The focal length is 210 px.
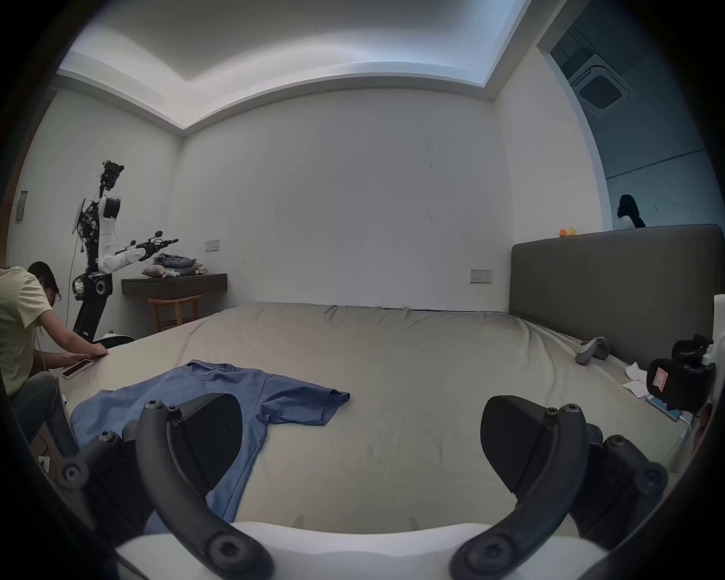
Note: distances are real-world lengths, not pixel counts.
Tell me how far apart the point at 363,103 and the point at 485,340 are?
6.201 feet

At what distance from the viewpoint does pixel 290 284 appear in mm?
1531

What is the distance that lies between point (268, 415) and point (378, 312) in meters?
1.046

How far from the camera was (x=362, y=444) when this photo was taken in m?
0.312

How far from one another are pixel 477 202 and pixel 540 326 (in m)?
0.948

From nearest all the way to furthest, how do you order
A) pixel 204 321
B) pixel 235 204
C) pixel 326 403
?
pixel 326 403 → pixel 204 321 → pixel 235 204

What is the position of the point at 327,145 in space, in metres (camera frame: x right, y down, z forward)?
(-0.270, -1.113, 1.385)

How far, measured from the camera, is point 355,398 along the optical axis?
0.458 metres

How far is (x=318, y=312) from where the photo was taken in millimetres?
1285

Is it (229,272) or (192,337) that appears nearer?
(192,337)

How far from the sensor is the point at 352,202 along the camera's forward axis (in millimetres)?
1425

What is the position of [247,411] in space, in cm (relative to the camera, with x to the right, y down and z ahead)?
(-23.4, 24.4, 35.3)

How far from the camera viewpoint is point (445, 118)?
4.172ft

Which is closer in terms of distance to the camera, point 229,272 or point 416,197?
point 416,197

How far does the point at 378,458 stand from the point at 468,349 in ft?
1.932

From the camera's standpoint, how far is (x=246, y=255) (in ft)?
5.048

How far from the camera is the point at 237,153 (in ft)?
4.741

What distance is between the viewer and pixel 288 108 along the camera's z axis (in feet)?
4.481

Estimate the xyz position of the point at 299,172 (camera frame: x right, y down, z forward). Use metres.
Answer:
(-0.479, -0.896, 1.427)

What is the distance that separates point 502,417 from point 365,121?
187.2cm

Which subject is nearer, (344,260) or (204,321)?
(204,321)

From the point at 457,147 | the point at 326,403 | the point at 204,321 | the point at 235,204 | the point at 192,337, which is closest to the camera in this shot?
the point at 326,403

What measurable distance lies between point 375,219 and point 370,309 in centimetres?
61.2
